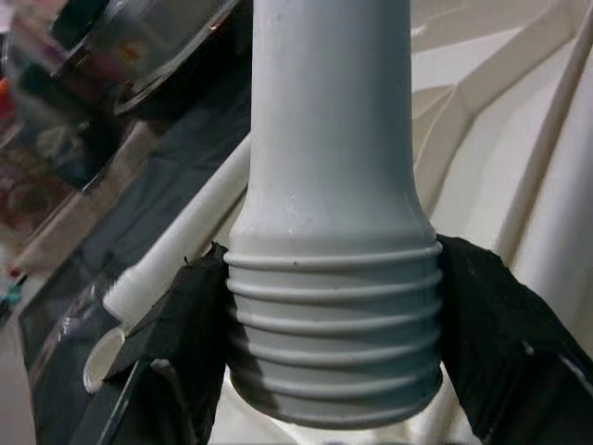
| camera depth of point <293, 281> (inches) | 2.8 |
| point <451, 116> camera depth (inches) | 10.9 |
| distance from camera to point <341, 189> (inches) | 2.9 |
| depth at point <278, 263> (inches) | 2.8 |
